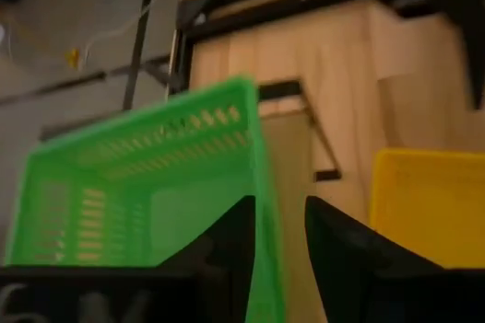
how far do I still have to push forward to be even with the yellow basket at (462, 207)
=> 133 mm
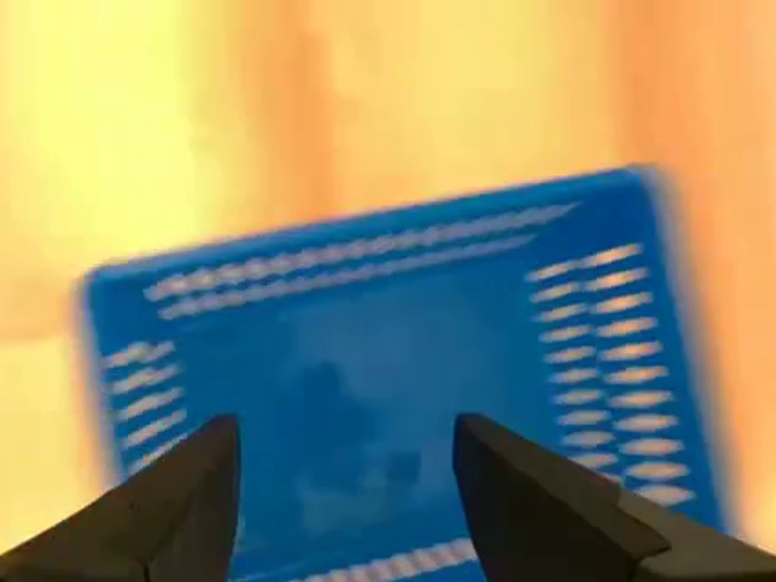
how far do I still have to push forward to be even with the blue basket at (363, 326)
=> 93 mm
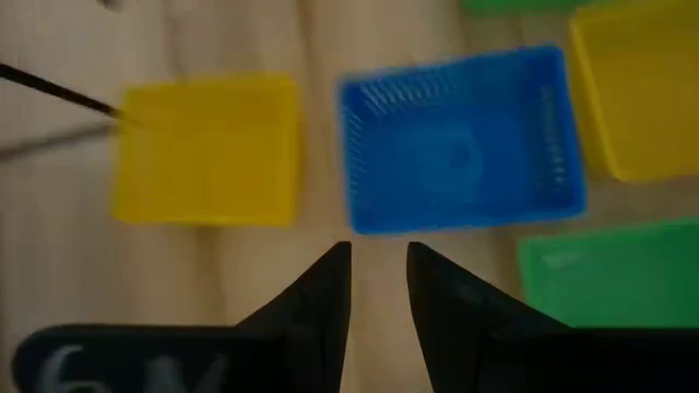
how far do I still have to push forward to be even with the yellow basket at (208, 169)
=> 209 mm
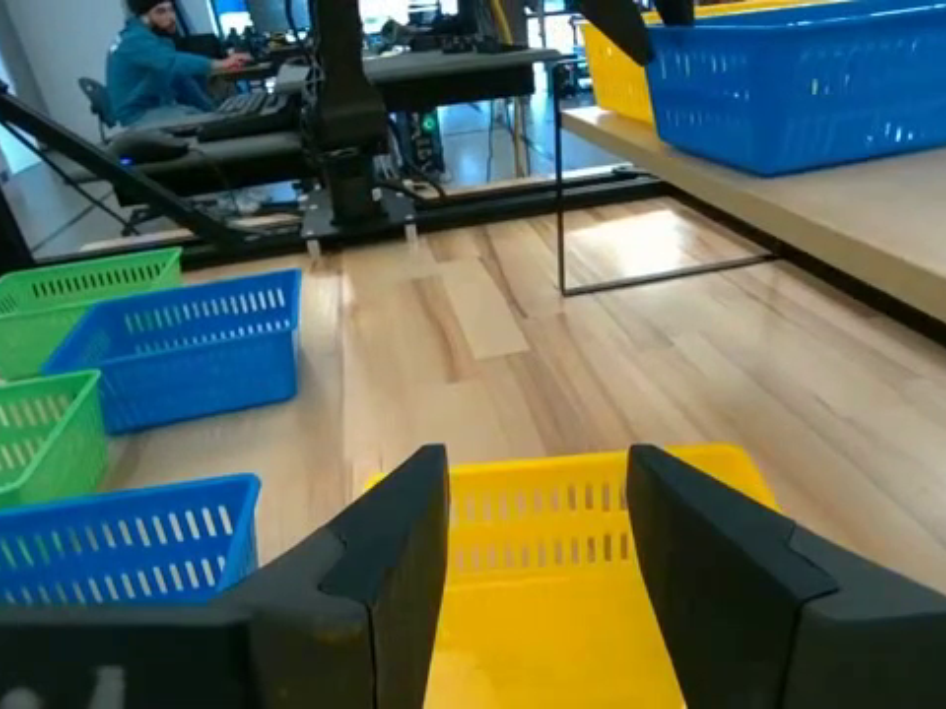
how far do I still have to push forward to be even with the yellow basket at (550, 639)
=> 101 mm
